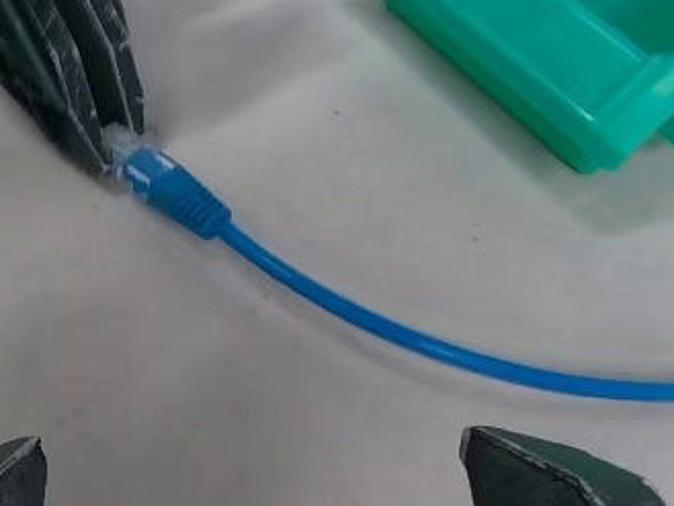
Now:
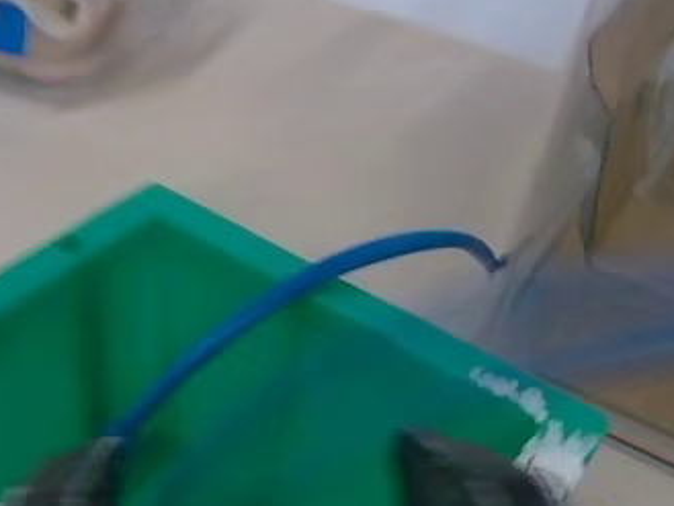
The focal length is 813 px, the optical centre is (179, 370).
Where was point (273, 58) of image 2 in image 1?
out of view
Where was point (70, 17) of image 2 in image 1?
out of view
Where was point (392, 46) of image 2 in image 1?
out of view
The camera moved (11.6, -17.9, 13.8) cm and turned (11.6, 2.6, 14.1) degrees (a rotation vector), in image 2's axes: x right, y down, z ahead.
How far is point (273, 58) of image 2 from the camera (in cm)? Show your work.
Match in image 1: out of view, so can't triangulate
Depth by eye ~ 46.2 cm
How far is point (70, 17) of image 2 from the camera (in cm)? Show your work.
Match in image 1: out of view, so can't triangulate
Depth by eye ~ 38.5 cm
